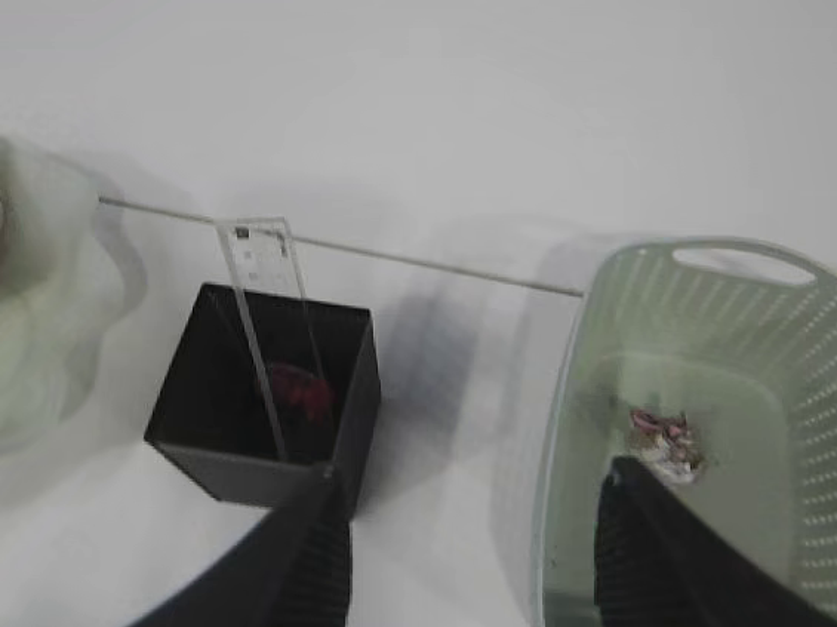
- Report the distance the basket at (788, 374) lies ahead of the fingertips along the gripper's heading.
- 24.7 cm
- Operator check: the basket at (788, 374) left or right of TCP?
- right
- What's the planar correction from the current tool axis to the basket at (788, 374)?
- right: 17.8 cm, then down: 11.5 cm
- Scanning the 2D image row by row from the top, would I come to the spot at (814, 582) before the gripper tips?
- no
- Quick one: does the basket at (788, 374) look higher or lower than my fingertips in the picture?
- higher
